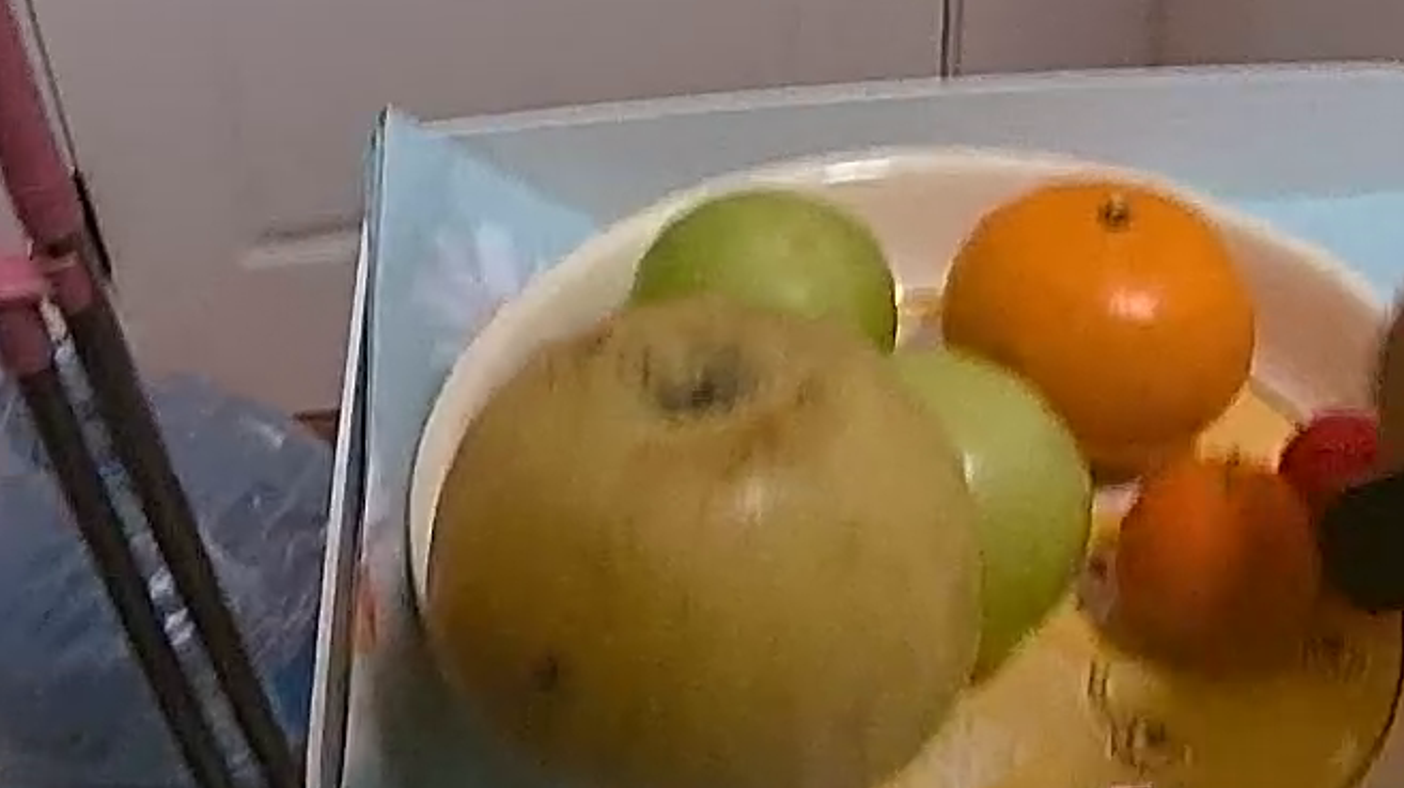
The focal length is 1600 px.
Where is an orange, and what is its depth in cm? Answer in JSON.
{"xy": [1105, 295], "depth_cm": 28.3}
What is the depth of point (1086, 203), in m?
0.292
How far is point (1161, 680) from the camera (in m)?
0.268
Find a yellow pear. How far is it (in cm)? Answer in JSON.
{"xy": [702, 566], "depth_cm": 18.1}
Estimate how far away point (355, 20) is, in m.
1.287
